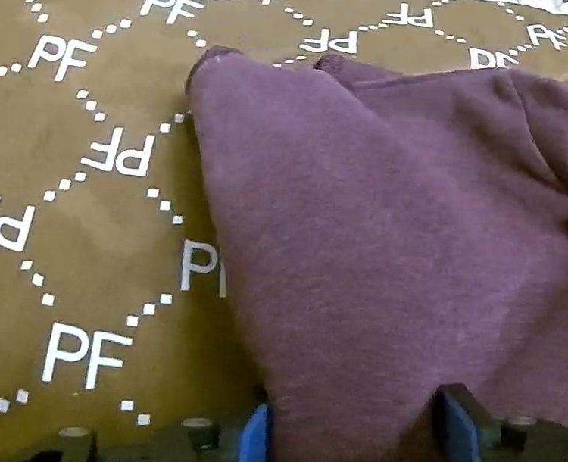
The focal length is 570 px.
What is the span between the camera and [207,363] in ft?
0.703

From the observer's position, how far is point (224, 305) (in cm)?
23.4

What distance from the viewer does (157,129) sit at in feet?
0.921

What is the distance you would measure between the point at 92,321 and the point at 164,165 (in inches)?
3.56

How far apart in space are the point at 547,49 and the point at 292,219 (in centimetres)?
27.3

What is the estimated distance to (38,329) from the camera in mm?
202

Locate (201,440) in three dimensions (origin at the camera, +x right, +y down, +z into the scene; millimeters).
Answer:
(-17, 40, 102)

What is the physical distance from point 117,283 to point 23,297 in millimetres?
41

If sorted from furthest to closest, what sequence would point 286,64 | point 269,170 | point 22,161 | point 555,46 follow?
point 555,46
point 286,64
point 22,161
point 269,170

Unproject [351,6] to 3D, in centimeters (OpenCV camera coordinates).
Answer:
(4.2, -15.1, 35.5)

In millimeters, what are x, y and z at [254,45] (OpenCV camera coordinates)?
(-19, -107, 314)

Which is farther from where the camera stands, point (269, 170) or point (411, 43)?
point (411, 43)

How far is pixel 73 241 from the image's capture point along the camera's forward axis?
233 millimetres

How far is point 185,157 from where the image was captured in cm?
27.7

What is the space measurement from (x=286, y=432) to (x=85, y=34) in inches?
9.89

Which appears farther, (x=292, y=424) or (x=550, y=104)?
(x=550, y=104)

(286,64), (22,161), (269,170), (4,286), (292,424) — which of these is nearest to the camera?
(292,424)

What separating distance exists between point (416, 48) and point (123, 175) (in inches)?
7.45

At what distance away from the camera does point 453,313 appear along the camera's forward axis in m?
0.155

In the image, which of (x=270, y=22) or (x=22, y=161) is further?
(x=270, y=22)

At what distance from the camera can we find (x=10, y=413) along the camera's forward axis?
0.576ft

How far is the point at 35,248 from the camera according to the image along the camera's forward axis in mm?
224

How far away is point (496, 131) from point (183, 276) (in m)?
0.141
